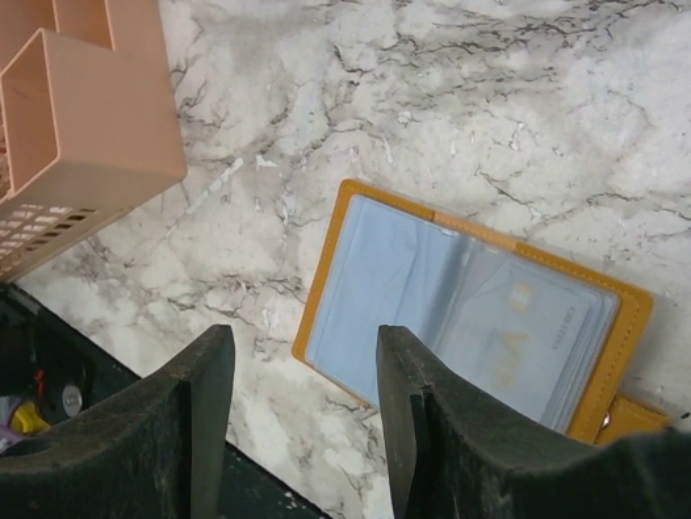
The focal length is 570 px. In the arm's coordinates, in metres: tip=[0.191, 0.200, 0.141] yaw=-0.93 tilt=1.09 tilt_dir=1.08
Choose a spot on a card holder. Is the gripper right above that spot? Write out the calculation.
Card holder: pixel (468, 308)
Going straight down, the gripper lands at: (490, 318)
Gap right in the image ≈ -0.011 m
Gap up in the image ≈ 0.004 m
Image right, in the arm's axes = (cos(yaw), sin(yaw)) = (cos(-0.93), sin(-0.93)) = (0.598, -0.802)
Image up, in the arm's axes = (-sin(yaw), cos(yaw)) = (0.802, 0.598)
Move = gap right · image right + gap up · image up = -0.011 · (0.598, -0.802) + 0.004 · (0.802, 0.598) = (-0.003, 0.011) m
Target = tip + move = (0.191, 0.200) + (-0.003, 0.011) = (0.188, 0.211) m
Length of the move = √((-0.003)² + 0.011²) = 0.011 m
Lined up (within 0.02 m)? 0.011 < 0.02, so yes
